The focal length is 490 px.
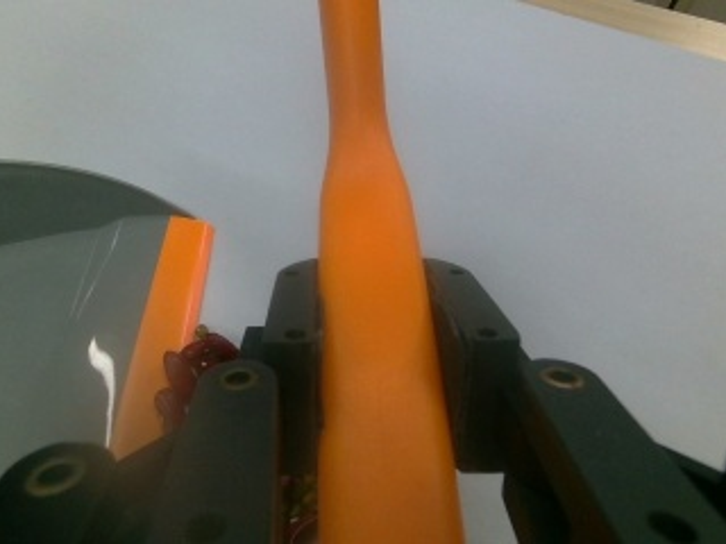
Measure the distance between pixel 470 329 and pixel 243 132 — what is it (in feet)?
0.60

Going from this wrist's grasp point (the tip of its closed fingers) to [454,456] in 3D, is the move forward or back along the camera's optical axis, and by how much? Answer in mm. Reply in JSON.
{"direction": "back", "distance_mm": 31}

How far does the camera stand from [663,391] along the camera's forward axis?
164 mm

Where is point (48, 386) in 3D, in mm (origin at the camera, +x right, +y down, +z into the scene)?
(-100, 37, 149)

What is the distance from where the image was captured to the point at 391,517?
0.232 ft

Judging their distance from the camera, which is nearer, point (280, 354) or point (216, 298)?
point (280, 354)

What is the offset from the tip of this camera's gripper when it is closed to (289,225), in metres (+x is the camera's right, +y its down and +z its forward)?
(-0.030, -0.027, 0.083)

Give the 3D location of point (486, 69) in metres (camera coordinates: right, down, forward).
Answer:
(0.067, -0.111, 0.274)

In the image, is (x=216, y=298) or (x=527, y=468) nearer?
(x=527, y=468)

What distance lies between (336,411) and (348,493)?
13mm

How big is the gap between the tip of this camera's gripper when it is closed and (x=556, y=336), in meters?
0.09

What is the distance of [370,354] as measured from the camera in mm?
88

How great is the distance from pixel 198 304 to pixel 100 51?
0.19 meters

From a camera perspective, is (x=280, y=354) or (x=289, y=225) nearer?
(x=280, y=354)

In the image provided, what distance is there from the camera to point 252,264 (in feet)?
0.60

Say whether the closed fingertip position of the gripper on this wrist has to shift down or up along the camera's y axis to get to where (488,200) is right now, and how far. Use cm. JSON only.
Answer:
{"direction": "up", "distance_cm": 3.8}

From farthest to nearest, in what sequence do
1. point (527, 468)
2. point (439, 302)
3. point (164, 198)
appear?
point (164, 198)
point (439, 302)
point (527, 468)

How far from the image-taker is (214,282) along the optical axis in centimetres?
17.7

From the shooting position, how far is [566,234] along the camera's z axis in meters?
0.20

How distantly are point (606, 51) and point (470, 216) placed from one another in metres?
0.17

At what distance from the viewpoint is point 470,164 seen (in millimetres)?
225

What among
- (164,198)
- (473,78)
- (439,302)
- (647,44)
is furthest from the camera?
(647,44)

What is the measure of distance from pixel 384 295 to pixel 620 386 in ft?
0.35

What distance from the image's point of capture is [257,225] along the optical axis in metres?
0.20

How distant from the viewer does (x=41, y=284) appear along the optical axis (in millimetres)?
172

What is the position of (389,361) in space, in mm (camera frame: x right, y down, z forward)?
(4, 16, 88)

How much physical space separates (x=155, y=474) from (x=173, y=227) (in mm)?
143
